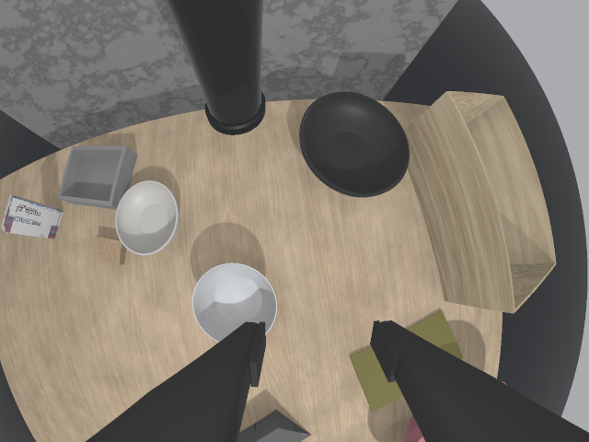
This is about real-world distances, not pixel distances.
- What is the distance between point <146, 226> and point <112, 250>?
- about 62mm
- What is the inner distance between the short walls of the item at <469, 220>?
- about 271mm
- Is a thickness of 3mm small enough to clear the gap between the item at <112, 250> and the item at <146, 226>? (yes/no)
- yes
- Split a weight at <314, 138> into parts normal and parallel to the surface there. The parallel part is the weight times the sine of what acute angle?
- about 30 deg
